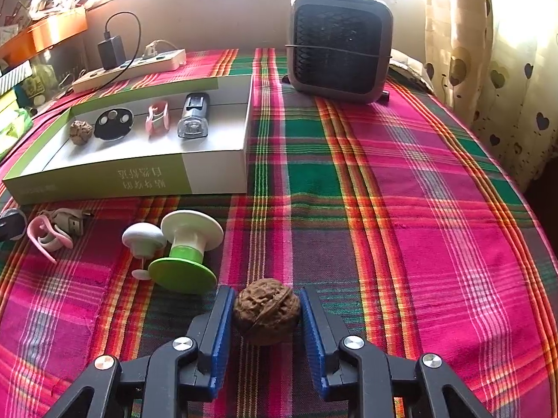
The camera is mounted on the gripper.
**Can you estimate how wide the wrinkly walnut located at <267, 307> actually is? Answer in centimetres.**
2.7 cm

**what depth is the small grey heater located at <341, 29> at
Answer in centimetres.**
21.0 cm

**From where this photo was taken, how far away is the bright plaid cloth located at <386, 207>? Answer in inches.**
6.6 in

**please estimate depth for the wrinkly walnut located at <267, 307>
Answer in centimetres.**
10.3 cm

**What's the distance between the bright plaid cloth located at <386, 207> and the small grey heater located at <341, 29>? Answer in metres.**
0.197 m

